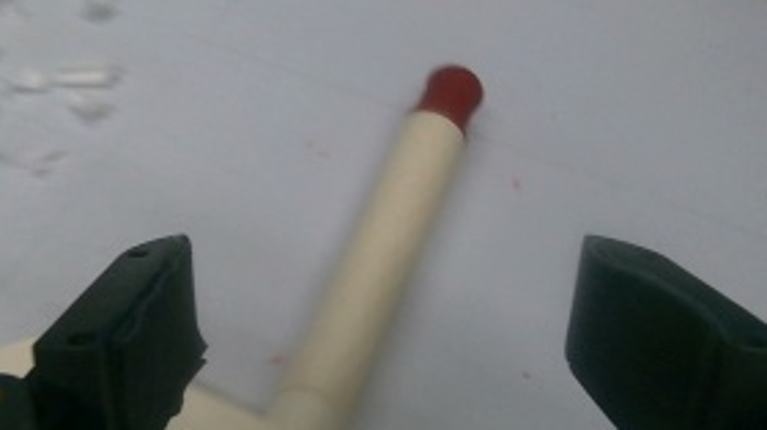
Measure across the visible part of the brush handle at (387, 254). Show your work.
True size ≈ 2.1 cm
Edge pixels: (351, 239), (412, 265)
Size in pixels = √((412 - 351)² + (265 - 239)²) = 66 px
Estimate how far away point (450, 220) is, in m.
0.204
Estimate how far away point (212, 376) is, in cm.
16.9
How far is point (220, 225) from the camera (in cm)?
19.4
